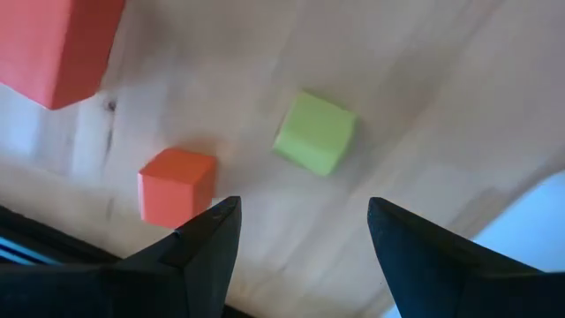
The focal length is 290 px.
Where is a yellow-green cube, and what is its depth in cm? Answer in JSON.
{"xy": [315, 132], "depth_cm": 12.6}
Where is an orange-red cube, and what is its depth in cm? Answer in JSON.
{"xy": [177, 185], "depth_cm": 13.3}
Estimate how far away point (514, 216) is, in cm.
14.7
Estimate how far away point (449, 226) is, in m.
0.15
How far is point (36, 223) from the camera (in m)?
0.20
